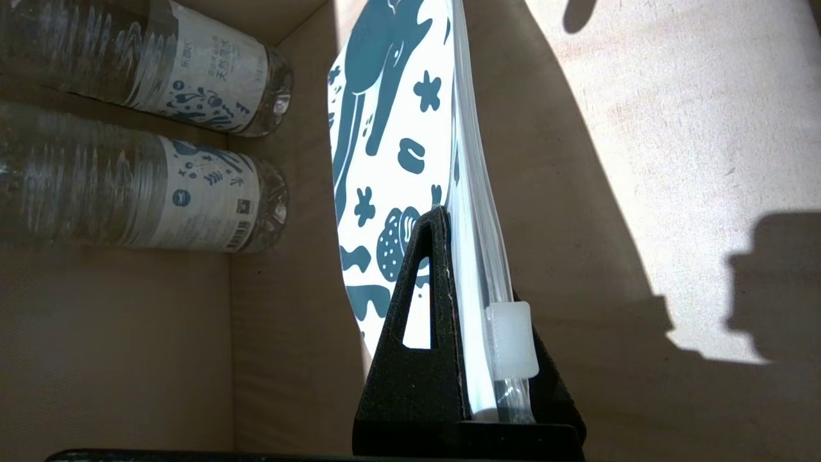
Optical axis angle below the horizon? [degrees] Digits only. 49
